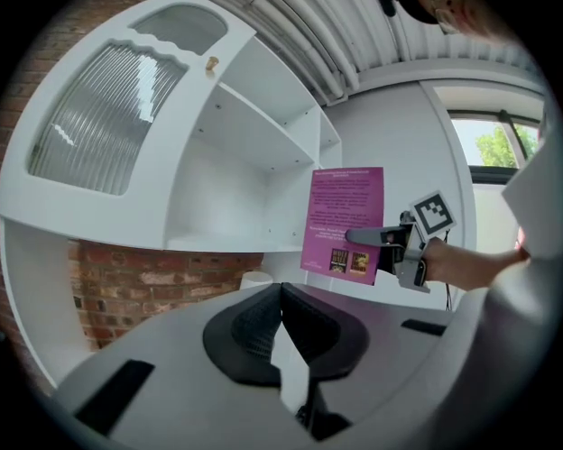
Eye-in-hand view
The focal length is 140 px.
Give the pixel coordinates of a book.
(343,218)
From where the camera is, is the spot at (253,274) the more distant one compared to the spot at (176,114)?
yep
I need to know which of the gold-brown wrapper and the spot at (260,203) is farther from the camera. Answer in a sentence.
There isn't a gold-brown wrapper in this view.
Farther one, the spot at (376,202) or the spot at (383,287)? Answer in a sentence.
Given the spot at (376,202) and the spot at (383,287), the farther one from the lens is the spot at (383,287).
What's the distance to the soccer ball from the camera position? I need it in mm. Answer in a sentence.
I can't see the soccer ball here.
